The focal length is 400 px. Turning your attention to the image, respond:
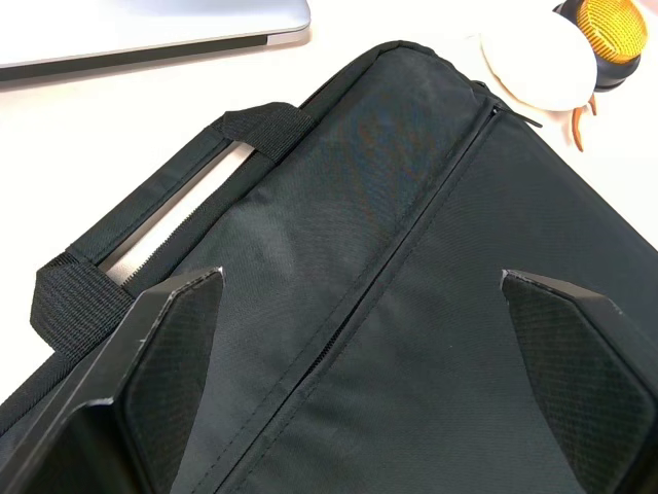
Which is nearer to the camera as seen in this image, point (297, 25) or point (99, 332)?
point (99, 332)

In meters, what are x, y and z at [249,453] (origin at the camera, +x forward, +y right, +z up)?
(0.168, -0.035, -0.087)

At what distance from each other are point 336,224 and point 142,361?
0.514 feet

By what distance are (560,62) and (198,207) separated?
31.2 centimetres

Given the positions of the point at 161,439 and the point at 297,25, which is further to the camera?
the point at 297,25

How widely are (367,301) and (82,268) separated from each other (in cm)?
13.5

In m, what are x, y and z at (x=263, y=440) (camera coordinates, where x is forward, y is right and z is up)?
(0.171, -0.029, -0.083)

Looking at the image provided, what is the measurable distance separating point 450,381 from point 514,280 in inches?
4.70

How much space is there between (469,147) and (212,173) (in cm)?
16.1

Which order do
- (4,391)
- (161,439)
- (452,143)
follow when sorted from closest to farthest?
(161,439)
(4,391)
(452,143)

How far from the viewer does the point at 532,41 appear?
1.053ft

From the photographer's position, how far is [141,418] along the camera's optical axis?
0.201ft

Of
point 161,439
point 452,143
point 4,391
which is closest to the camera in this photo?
point 161,439

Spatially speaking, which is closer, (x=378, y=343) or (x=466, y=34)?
(x=378, y=343)

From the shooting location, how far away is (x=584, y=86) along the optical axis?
0.328m

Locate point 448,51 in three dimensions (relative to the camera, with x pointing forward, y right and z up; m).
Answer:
(0.299, 0.088, 0.146)

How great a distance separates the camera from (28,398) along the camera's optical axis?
165 millimetres

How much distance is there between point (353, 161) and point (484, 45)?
0.570ft

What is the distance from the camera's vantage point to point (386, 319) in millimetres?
205

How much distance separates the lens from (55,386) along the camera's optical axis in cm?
16.9

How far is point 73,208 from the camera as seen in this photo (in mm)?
201

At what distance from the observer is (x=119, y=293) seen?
0.179 metres

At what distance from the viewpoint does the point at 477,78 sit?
0.298 meters
